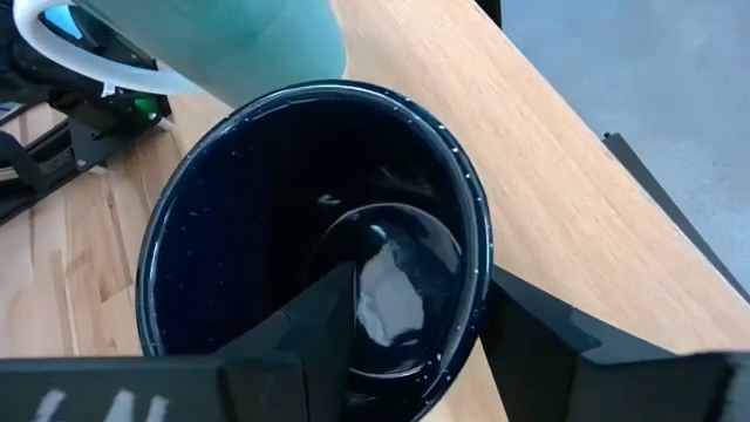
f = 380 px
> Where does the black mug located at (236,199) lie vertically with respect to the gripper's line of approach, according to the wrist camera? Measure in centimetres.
up: 1.6 cm
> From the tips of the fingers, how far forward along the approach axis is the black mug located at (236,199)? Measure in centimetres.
approx. 2.1 cm
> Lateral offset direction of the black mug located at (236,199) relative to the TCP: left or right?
left
